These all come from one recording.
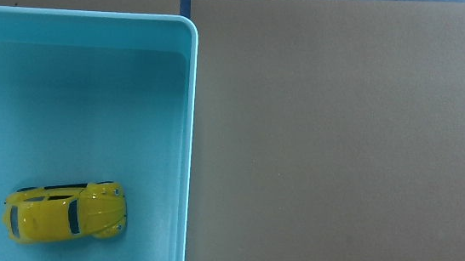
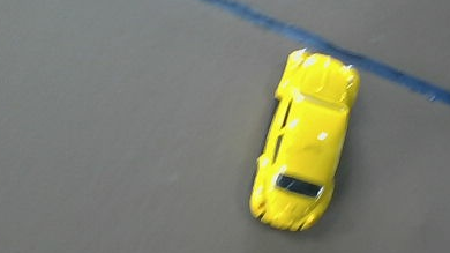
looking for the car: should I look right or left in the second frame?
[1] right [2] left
[1]

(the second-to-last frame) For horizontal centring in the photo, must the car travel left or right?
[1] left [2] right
[2]

